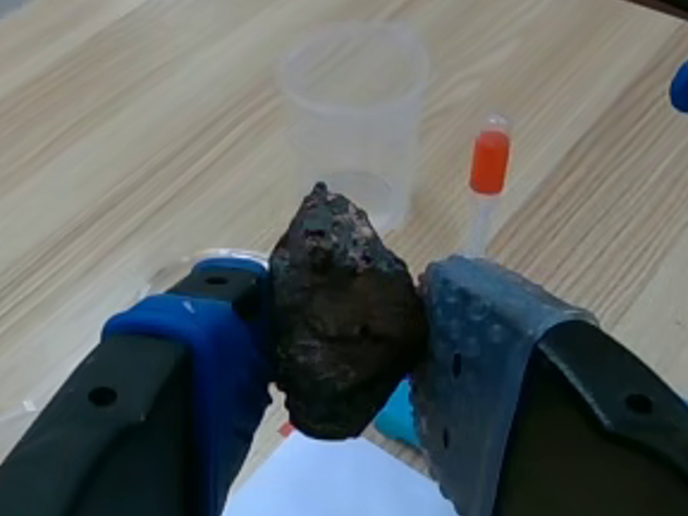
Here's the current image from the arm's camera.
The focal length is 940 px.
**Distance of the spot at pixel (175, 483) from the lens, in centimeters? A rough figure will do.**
I'd say 11 cm.

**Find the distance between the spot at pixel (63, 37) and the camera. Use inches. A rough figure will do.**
The spot at pixel (63, 37) sits about 25 in away.

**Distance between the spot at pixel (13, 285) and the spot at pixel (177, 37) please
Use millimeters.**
~239 mm

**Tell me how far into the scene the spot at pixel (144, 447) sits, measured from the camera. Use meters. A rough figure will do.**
I'd say 0.10 m.

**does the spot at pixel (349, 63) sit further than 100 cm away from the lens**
no

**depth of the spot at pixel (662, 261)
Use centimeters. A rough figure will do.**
51 cm.

